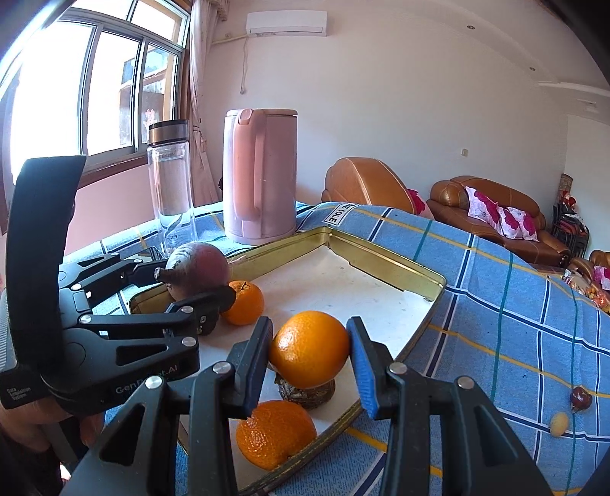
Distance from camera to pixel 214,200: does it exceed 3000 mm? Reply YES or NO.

NO.

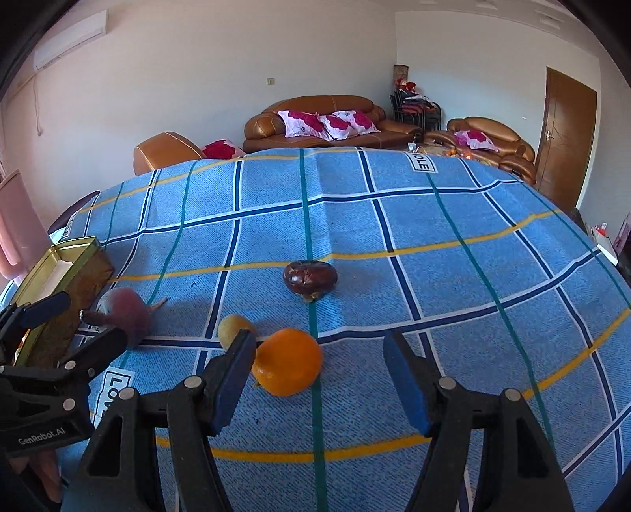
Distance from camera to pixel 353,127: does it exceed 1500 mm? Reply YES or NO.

YES.

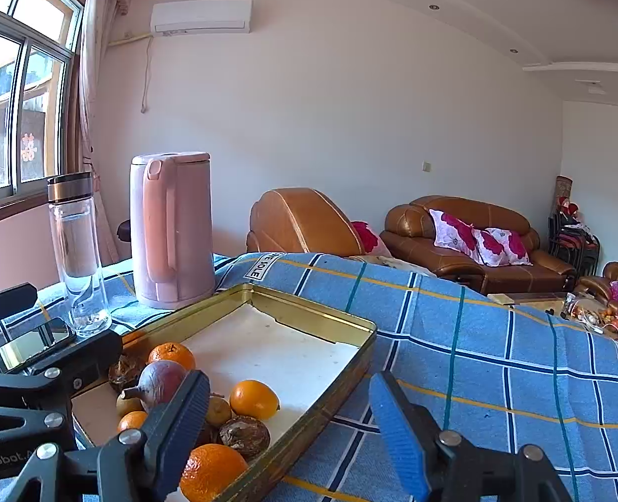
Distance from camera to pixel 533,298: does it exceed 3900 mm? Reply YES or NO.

NO.

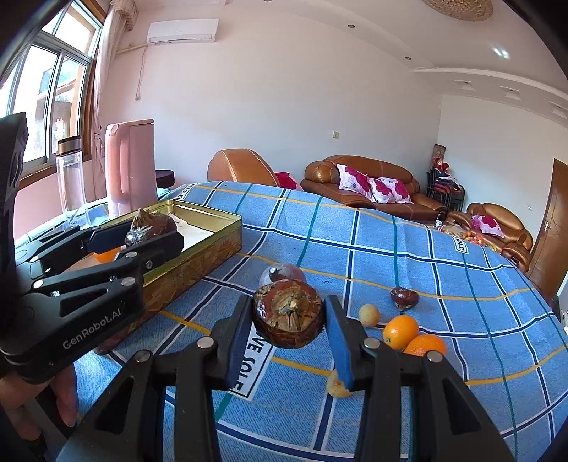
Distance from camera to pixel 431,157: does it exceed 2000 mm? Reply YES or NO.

YES.

